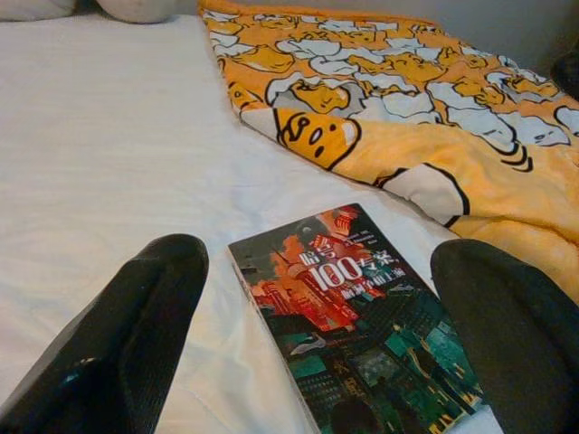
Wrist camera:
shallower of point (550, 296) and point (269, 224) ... point (550, 296)
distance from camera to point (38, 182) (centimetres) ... 38.7
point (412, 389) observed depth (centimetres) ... 24.8
